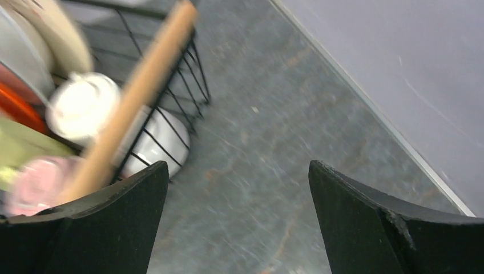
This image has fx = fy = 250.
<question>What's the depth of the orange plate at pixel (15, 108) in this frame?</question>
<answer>Close to 325 millimeters.</answer>
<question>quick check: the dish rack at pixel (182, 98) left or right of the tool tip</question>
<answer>The dish rack? left.</answer>
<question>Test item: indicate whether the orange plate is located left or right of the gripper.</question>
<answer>I'm going with left.</answer>
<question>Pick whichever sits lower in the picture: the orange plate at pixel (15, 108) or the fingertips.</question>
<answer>The fingertips are lower in the picture.</answer>
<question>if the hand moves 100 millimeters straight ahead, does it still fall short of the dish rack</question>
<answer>Yes.</answer>
